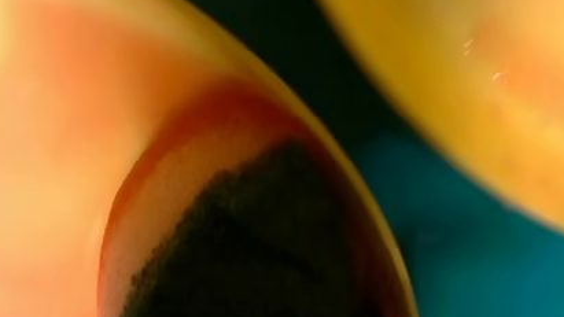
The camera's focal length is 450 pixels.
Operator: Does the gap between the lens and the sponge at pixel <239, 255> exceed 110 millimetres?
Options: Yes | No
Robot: No
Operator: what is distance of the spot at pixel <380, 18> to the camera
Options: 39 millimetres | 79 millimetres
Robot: 79 millimetres
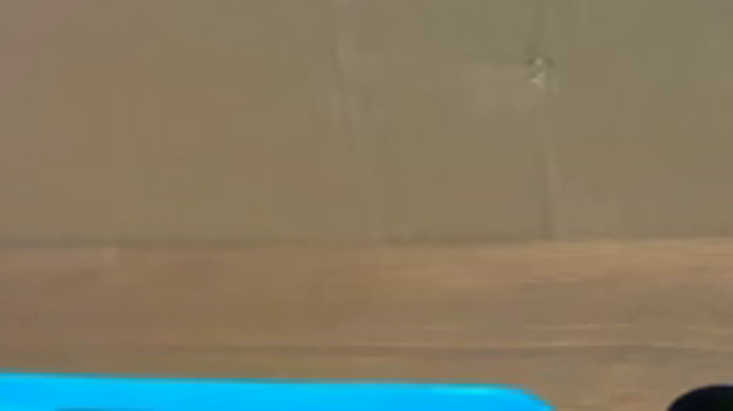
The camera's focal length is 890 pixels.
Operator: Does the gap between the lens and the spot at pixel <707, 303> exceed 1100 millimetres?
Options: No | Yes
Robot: No
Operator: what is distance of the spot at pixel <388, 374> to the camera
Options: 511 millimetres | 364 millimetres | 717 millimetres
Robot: 511 millimetres
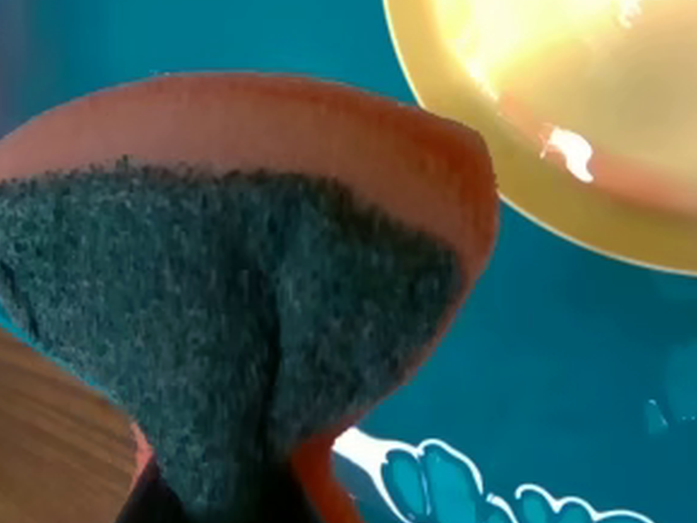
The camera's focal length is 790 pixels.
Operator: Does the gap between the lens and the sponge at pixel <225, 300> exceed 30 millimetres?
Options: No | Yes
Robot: Yes
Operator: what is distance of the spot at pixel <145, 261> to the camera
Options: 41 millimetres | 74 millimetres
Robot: 74 millimetres
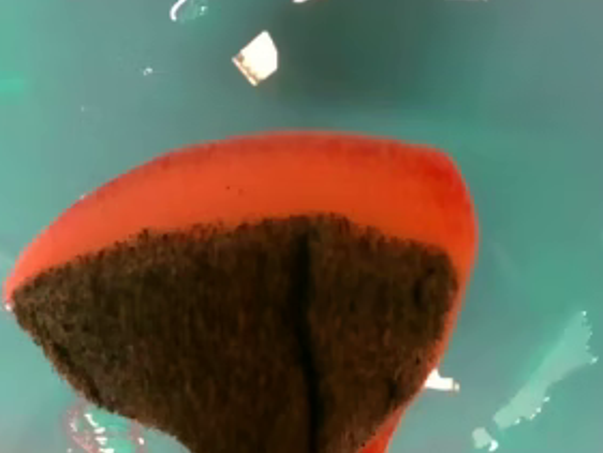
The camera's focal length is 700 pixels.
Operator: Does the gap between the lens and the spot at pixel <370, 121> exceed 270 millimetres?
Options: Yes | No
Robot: No
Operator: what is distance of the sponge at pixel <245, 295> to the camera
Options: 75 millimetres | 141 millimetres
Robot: 75 millimetres
